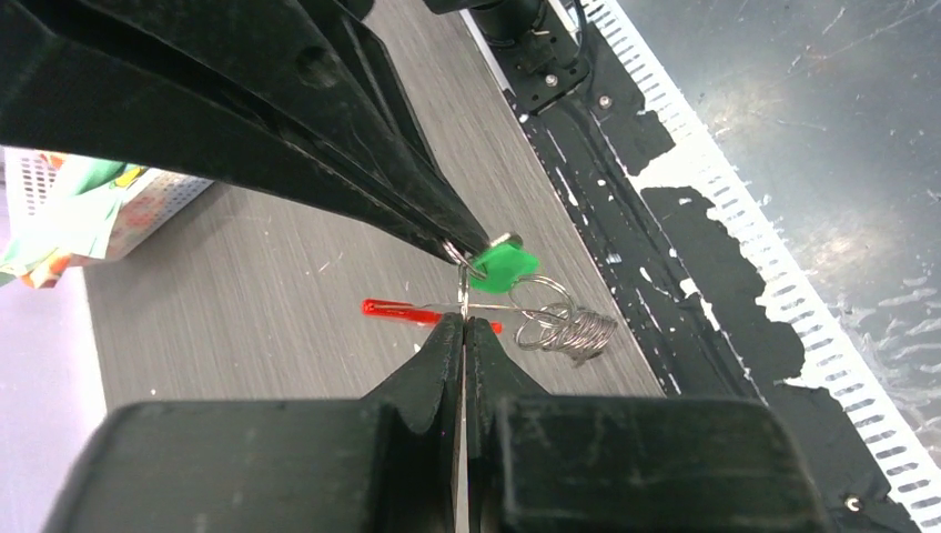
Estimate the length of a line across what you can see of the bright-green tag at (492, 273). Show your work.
Actual span ≈ 2.1 cm
Edge pixels: (473, 287), (524, 251)
Span in pixels = √((524 − 473)² + (287 − 251)²) = 62 px
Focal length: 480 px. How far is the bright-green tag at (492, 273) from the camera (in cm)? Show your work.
Distance = focal length × actual span ÷ span in pixels = 480 × 2.1 ÷ 62 = 16.3 cm
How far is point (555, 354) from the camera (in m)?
0.419
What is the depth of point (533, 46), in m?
0.455
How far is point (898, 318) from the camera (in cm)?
32.0
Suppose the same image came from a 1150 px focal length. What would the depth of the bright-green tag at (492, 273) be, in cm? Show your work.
Distance = focal length × actual span ÷ span in pixels = 1150 × 2.1 ÷ 62 = 39.0 cm
